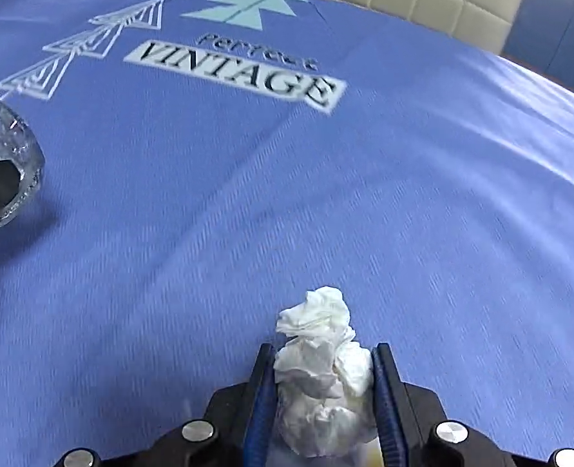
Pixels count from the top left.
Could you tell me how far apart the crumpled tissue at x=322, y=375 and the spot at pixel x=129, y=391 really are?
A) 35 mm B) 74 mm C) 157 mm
B)
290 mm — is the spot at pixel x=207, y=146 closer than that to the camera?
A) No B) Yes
B)
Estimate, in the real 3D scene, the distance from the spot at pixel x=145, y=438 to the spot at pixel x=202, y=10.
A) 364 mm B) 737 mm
A)
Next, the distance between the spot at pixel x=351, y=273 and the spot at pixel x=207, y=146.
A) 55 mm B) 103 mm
B)
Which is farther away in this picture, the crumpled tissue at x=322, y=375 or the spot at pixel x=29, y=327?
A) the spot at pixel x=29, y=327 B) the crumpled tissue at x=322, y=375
A)
